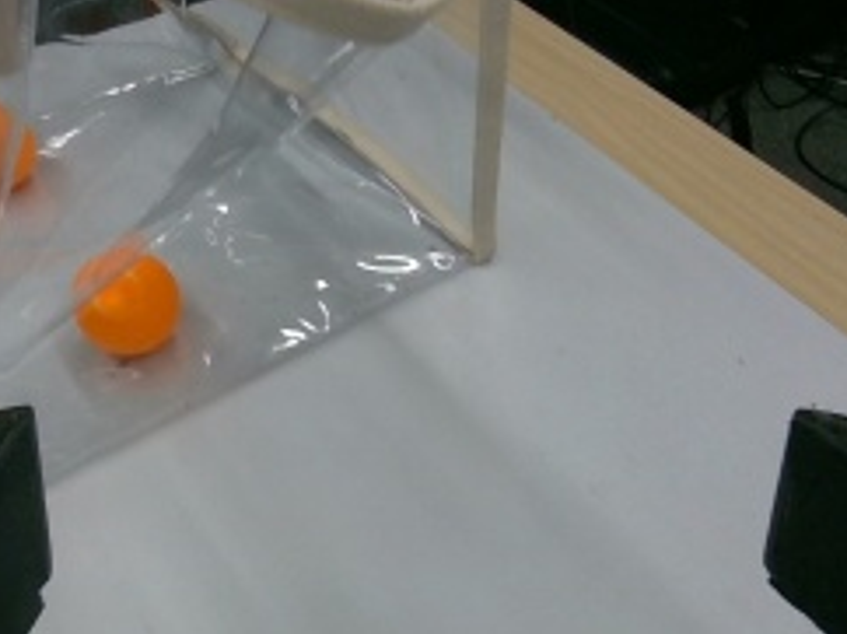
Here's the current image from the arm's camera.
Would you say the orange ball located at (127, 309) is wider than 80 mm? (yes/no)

No

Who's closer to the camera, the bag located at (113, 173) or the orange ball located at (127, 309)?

The orange ball

